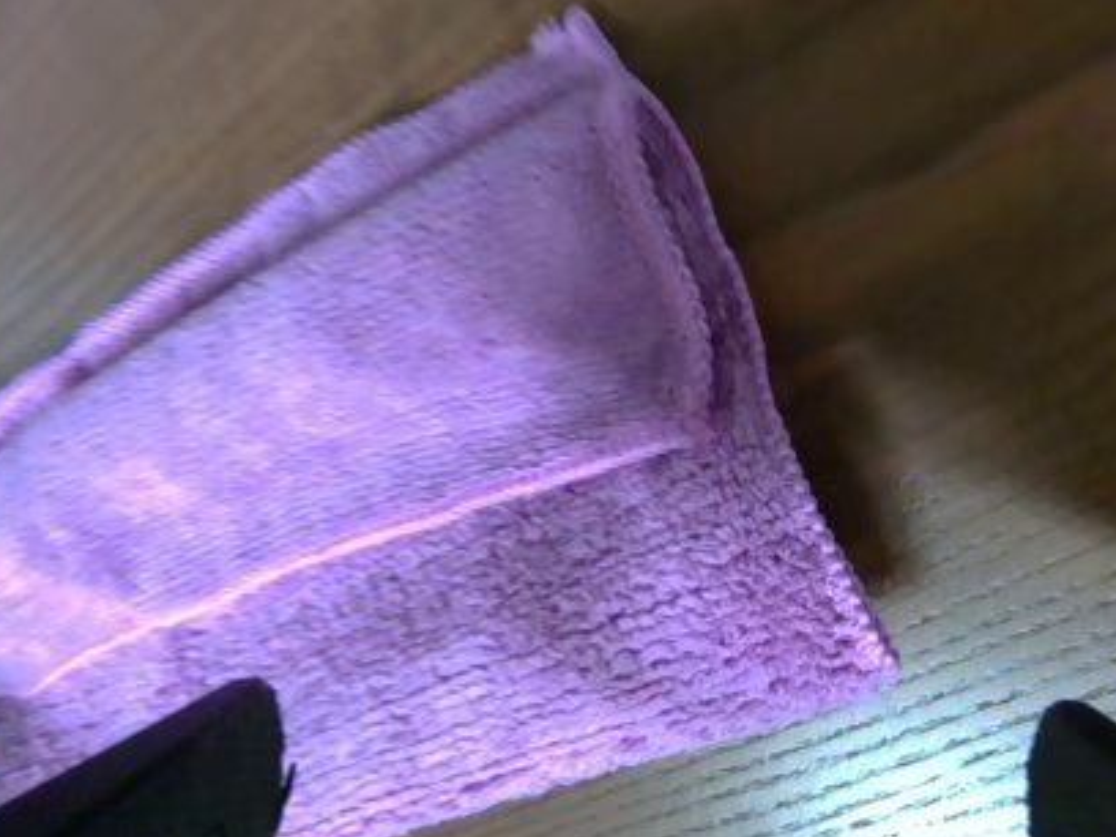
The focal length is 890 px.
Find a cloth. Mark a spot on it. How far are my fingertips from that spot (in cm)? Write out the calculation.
Where the fingertips would meet: pixel (652, 762), depth ≈ 9.5 cm
Cloth: pixel (392, 477), depth ≈ 16.4 cm
Forward = object depth - fingertip depth = 16.4 - 9.5 = 6.9 cm
Right of the fingertips ≈ -4.8 cm
Down from the fingertips ≈ -2.7 cm
Total distance = √(forward² + right² + down²) = √(6.9² + (-4.8)² + (-2.7)²) = 8.8 cm
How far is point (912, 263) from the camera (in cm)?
13.4
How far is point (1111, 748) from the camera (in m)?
0.079
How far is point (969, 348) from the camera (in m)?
0.132
